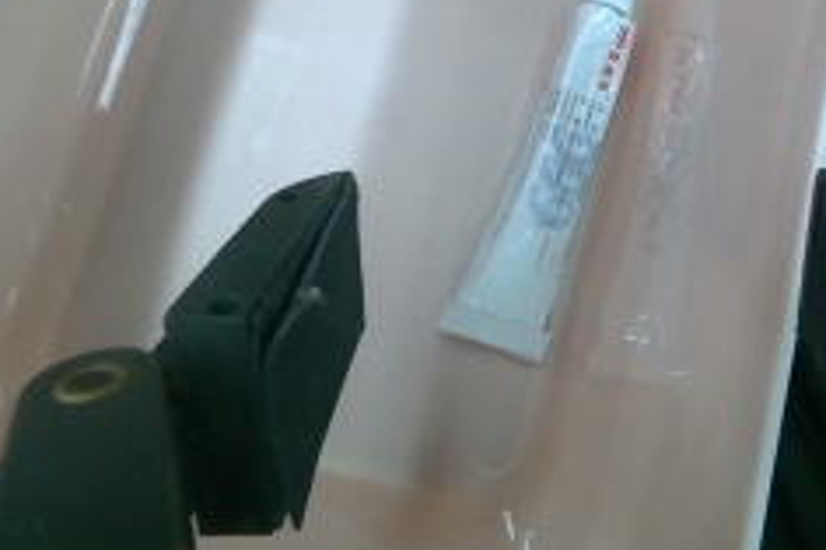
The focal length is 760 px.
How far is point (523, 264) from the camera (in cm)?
23.5
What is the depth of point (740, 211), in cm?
16.0
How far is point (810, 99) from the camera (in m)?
0.14
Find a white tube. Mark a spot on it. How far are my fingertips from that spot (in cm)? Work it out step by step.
Where the fingertips would meet: at (576, 226), depth ≈ 11.4 cm
White tube: at (558, 166), depth ≈ 23.8 cm
Ahead = object depth - fingertip depth = 23.8 - 11.4 = 12.4 cm
Right of the fingertips ≈ 0.5 cm
Down from the fingertips ≈ -1.0 cm
Straight-line distance = √(ahead² + right² + down²) = √(12.4² + 0.5² + (-1.0)²) = 12.5 cm
